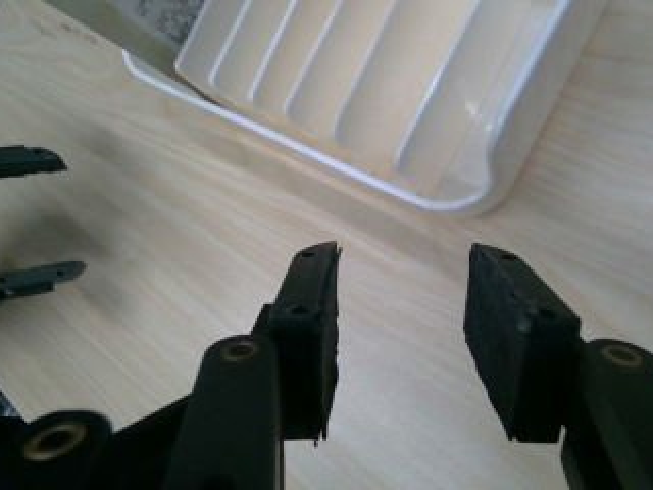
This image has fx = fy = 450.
(1) At what distance from the camera does the surface at (219, 188) appear (mm)? Digits only.
Solution: 276
(2) Less than 90mm from the camera: is that where the surface at (117, 41) is?
Solution: No.
(3) From this vantage point, how far off is the surface at (229, 103) (mm)? Digits only.
Solution: 225
(4) From the camera, how far is the surface at (298, 423) (mm)? Digits only.
Solution: 77
(5) Is the surface at (333, 76) nearer to the point the photo was taken from than the surface at (298, 358)?
Solution: No.
(6) Not the pixel distance, the real one: how far is the surface at (298, 423) from the surface at (219, 188) (mm)? Digits only.
Solution: 218
